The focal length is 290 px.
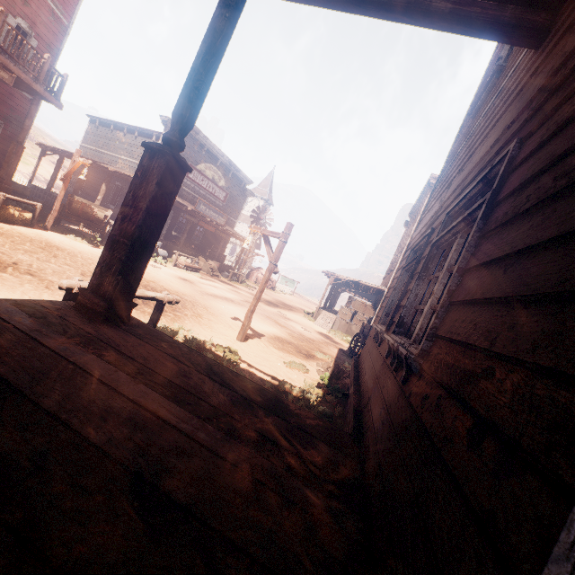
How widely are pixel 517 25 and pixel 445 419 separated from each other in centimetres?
314

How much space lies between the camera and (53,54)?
544 inches

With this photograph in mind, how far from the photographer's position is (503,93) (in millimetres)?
3031

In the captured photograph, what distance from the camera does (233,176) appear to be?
80.2ft

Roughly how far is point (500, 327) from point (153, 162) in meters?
2.80

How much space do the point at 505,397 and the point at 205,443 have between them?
141cm

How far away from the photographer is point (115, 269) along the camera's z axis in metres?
2.58

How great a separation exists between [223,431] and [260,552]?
0.71m

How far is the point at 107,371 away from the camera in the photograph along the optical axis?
185 centimetres

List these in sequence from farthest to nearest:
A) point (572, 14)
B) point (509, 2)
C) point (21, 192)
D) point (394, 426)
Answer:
1. point (21, 192)
2. point (509, 2)
3. point (572, 14)
4. point (394, 426)

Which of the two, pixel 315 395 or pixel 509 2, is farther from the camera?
pixel 315 395

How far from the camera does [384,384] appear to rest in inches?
101

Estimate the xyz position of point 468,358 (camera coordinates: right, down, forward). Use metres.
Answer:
(0.77, 0.30, 1.22)

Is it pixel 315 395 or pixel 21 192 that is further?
pixel 21 192

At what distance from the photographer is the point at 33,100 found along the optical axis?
11070 mm

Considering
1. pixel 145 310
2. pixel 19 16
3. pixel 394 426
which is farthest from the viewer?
pixel 19 16

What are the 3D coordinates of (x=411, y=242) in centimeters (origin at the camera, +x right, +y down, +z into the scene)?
(258, -94, 596)

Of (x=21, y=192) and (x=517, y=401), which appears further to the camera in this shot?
(x=21, y=192)

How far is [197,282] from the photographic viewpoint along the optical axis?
14.8 metres

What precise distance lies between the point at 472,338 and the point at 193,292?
37.6 ft

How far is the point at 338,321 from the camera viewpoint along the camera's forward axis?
805 inches

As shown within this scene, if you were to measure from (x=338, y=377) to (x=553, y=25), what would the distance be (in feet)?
21.4

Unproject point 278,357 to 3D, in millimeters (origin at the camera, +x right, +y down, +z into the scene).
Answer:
(-231, 1888, 7797)
